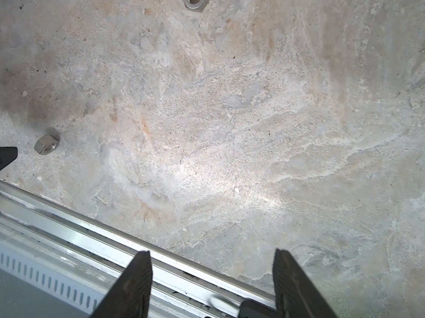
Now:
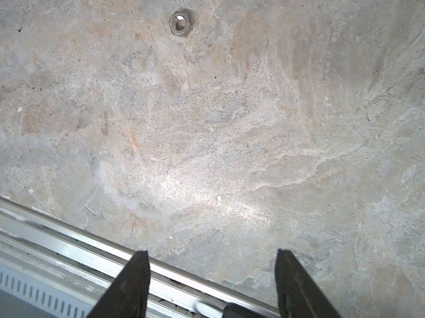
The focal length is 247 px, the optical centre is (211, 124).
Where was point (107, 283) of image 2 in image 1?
[117, 275]
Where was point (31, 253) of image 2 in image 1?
[42, 241]
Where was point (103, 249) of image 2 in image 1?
[114, 240]
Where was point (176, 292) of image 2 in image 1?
[191, 285]
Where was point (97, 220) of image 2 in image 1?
[107, 209]
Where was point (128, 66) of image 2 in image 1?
[137, 45]
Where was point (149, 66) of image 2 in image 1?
[160, 46]
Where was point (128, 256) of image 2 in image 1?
[139, 248]
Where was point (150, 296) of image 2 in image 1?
[163, 289]
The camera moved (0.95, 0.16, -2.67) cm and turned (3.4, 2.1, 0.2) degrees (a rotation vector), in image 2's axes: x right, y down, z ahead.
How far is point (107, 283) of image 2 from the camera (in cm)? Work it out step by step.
In image 1: (117, 275)
Lens distortion: small, but non-square pixels can throw off triangulation
Depth: about 34.1 cm
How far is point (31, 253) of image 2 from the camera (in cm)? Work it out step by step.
In image 1: (42, 241)
Lens distortion: small, but non-square pixels can throw off triangulation
Depth: about 36.4 cm
